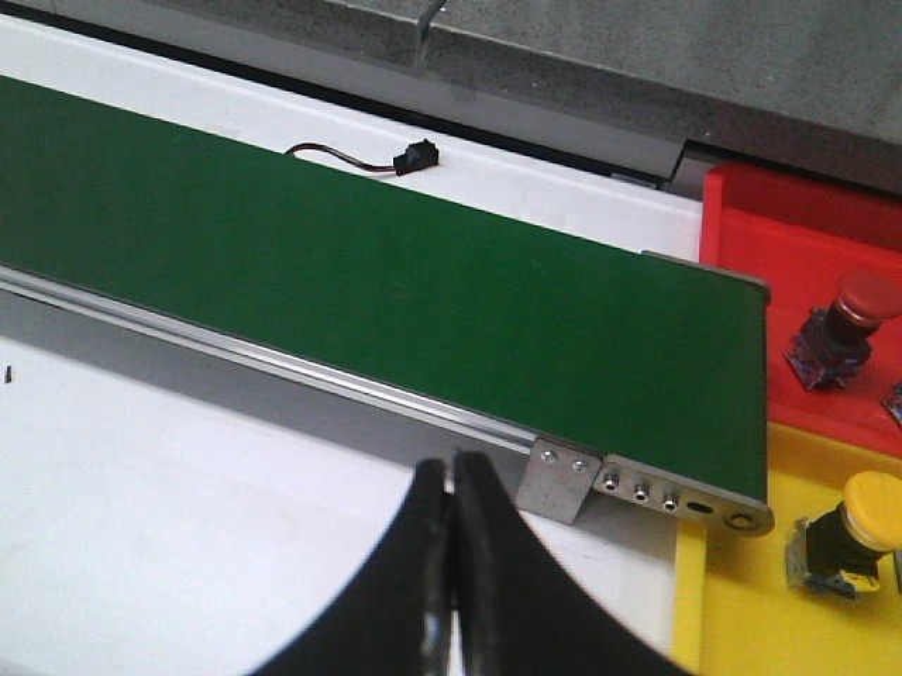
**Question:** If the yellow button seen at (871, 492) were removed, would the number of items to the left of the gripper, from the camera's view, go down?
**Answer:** no

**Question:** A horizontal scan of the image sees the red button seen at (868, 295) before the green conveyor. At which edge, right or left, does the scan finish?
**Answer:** left

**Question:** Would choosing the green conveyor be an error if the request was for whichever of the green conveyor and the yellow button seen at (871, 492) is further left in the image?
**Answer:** no

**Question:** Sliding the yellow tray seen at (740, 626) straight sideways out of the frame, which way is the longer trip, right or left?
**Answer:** left

